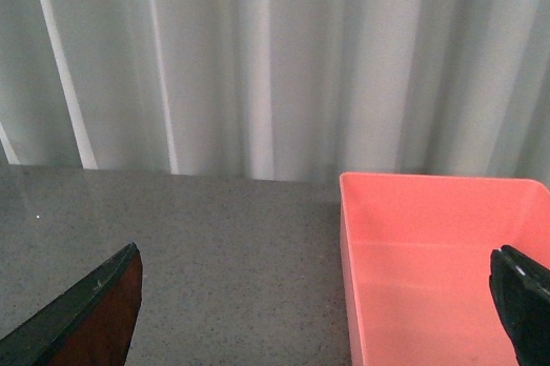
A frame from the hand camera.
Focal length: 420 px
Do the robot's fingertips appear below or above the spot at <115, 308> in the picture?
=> above
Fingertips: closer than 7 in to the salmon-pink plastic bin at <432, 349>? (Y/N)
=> N
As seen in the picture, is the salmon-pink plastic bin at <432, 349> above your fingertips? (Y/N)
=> N
